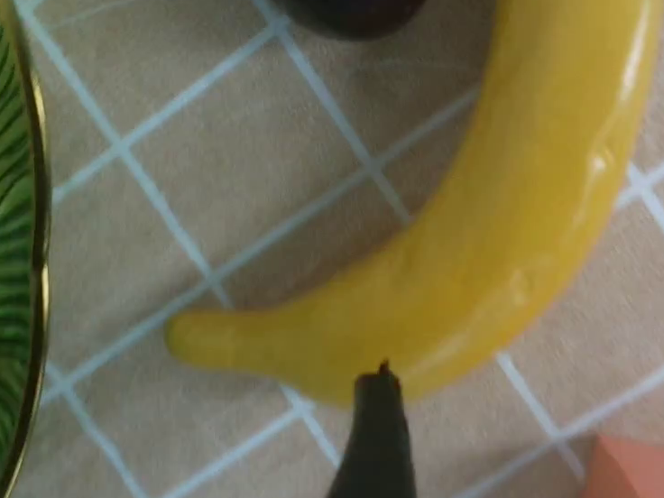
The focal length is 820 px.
[request] the spot at (8,194) further than 0.4 m from cam
Answer yes or no.
[reply] no
[request] So is the spot at (432,421) further from the camera than 0.38 m, would you say? Answer yes or no.
[reply] no
[request] Checking: how far is the spot at (465,161) from my camera right now? Use a full sentence.
[reply] The estimated depth of the spot at (465,161) from the camera is 0.175 m.
[request] Determine whether the spot at (564,83) is positioned at a distance of less than 0.1 m from the camera. Answer yes or no.
[reply] no
